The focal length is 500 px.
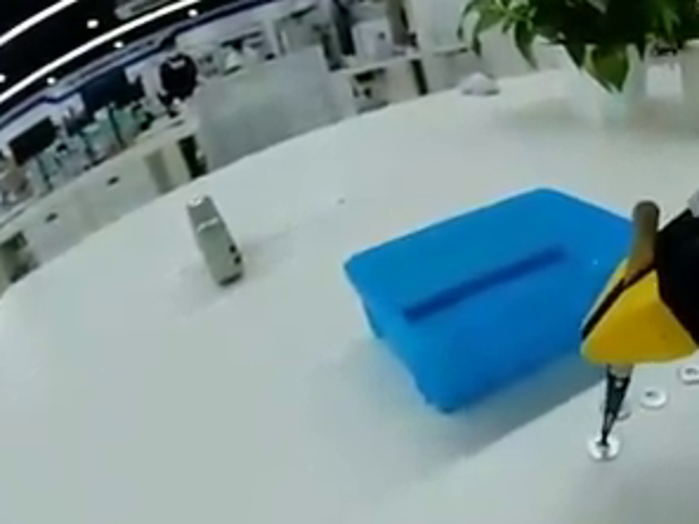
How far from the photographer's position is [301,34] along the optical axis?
4.139m

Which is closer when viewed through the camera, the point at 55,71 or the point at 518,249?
the point at 518,249

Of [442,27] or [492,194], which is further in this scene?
[442,27]

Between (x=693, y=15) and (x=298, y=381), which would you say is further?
(x=693, y=15)

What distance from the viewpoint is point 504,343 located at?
0.245m

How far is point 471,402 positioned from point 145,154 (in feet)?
7.697

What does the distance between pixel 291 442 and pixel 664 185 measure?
17.30 inches

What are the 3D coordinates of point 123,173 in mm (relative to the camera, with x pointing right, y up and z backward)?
(-1089, 471, -2235)

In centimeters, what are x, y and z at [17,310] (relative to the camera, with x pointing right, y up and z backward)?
(-58.8, -4.8, -74.2)

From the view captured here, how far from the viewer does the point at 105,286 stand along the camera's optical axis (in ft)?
2.106

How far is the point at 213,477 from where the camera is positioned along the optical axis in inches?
10.44

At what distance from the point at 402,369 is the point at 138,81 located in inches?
175.88

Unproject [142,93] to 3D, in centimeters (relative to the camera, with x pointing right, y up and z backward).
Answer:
(-182.2, 155.4, -398.8)

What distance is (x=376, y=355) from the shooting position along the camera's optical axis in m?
0.322

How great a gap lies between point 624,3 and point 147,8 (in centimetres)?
439.4

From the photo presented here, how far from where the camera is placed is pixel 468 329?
0.232 m

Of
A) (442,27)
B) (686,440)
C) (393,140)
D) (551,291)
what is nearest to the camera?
(686,440)

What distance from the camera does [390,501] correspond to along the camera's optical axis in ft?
0.710

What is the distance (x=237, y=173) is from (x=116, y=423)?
681 mm

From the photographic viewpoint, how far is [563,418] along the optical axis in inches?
8.99

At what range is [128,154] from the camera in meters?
2.237

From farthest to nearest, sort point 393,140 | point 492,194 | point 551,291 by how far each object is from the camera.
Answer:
point 393,140
point 492,194
point 551,291

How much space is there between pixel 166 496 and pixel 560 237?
33.1cm
